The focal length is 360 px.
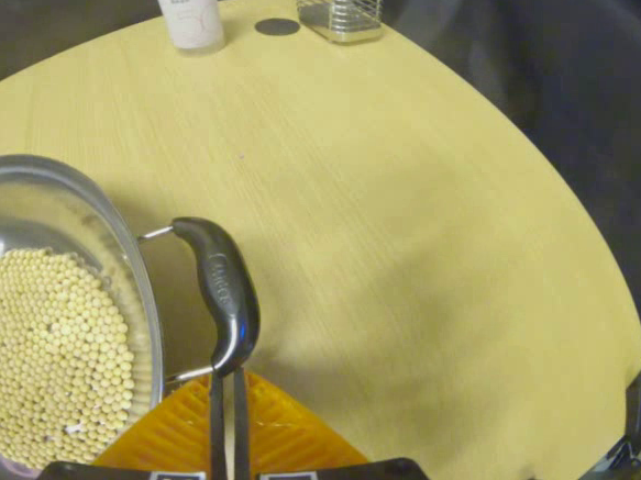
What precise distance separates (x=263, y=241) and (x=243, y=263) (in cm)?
7.2

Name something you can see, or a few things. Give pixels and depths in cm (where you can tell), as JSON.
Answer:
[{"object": "wooden table", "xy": [380, 192], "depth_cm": 24.5}, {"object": "wire holder", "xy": [339, 0]}]

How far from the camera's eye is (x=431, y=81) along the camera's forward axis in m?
0.315

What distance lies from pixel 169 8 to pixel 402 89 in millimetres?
243

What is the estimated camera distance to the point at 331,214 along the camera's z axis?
233 millimetres

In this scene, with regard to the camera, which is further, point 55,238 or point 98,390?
point 55,238

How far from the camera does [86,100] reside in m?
0.273

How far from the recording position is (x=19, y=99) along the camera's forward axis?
0.898 ft

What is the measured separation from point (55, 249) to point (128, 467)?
0.638ft

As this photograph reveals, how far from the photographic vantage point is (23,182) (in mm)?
154

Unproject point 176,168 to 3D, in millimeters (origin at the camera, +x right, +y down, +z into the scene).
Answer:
(-105, -61, 240)

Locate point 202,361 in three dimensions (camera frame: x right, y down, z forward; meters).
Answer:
(-0.063, 0.080, 0.181)

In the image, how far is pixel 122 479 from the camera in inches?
2.13

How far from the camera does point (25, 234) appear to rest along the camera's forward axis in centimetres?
18.1

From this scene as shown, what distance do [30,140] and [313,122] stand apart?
27.6 centimetres

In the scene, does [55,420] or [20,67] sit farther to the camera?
[20,67]

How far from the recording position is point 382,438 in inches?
6.69
